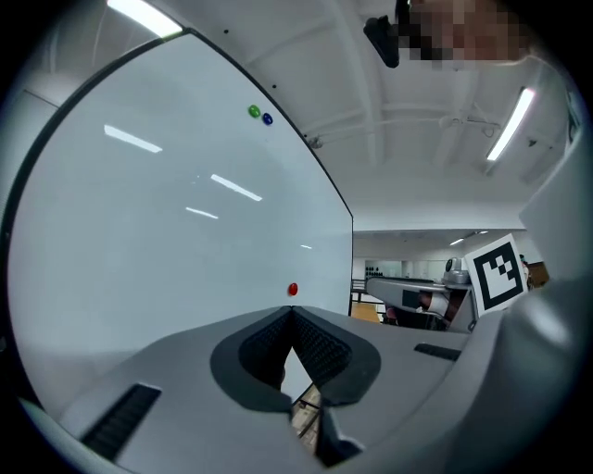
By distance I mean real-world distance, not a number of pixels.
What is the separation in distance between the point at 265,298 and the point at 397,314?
214 millimetres

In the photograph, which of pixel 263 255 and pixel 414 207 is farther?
pixel 414 207

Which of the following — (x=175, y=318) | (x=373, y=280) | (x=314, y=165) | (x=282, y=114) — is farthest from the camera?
(x=314, y=165)

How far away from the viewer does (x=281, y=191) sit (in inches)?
11.04

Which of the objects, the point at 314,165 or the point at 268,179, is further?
the point at 314,165

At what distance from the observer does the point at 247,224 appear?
208 millimetres

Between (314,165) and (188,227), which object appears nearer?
(188,227)

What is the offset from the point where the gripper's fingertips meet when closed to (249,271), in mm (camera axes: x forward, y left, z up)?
(95, 78, 0)

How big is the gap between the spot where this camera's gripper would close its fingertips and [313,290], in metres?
0.295

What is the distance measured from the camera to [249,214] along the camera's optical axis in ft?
0.694

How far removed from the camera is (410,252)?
4299 millimetres

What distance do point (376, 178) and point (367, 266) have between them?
15.237 ft

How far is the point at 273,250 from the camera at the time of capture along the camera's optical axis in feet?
0.835

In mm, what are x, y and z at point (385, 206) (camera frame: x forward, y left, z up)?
(2502, -1825, 608)

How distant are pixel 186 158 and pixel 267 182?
14.1cm

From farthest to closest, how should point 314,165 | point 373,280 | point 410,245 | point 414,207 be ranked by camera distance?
point 410,245, point 414,207, point 314,165, point 373,280

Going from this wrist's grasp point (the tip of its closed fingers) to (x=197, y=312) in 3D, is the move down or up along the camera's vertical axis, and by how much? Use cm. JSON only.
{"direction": "down", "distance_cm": 3.6}

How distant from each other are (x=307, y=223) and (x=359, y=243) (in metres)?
5.560

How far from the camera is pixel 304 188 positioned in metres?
0.363

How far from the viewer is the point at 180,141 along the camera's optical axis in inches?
4.69

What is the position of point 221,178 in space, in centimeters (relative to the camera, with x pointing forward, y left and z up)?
(17.1, 10.1, 8.1)

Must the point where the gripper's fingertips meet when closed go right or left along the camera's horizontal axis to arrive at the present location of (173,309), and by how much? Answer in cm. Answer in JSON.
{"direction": "left", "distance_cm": 13.8}

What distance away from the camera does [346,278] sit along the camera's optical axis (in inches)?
28.07

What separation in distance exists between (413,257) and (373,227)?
3360mm

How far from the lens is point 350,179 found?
2.476 metres

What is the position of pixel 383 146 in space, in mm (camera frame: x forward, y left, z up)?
(1843, -1443, 1489)

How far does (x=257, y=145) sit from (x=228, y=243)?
0.184 meters
